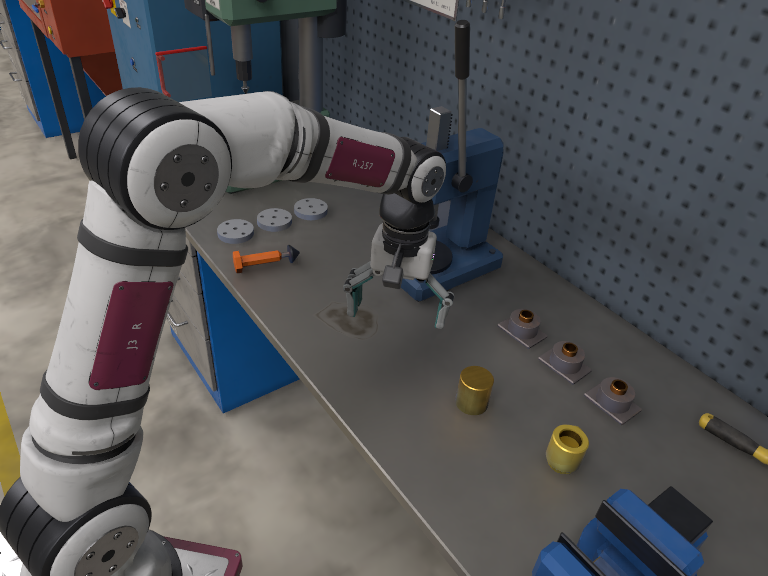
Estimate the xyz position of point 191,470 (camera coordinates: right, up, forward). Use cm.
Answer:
(-62.8, -59.5, 199.1)

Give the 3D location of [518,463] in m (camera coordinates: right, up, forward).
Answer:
(0.232, -0.303, 1.054)

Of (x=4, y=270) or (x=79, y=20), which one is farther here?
(x=4, y=270)

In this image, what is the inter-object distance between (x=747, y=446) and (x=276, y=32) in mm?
1971

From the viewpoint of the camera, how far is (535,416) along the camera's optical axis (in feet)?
3.739

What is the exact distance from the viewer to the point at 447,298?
2.882 feet

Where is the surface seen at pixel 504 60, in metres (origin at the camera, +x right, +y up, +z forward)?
(0.280, 0.529, 1.419)

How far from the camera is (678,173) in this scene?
45.69 inches

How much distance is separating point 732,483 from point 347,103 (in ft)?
5.049

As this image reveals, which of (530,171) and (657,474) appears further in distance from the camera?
(530,171)

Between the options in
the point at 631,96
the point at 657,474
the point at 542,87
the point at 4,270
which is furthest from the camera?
the point at 4,270

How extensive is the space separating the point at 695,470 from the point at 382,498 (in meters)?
1.103

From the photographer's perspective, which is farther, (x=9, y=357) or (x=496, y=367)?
(x=9, y=357)

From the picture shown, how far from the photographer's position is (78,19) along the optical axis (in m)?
2.543

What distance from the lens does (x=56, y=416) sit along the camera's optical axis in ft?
1.777

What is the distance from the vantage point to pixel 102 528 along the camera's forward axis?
59.2 centimetres

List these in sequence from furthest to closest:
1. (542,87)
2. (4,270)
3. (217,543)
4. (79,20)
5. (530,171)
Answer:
(4,270) → (79,20) → (217,543) → (530,171) → (542,87)

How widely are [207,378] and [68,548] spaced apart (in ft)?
5.204

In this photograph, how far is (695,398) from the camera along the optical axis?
120.2 cm

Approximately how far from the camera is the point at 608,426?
1132 millimetres

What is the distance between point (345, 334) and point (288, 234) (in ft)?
1.325

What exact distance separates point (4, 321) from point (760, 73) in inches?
104.96

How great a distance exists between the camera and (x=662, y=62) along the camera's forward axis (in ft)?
3.664
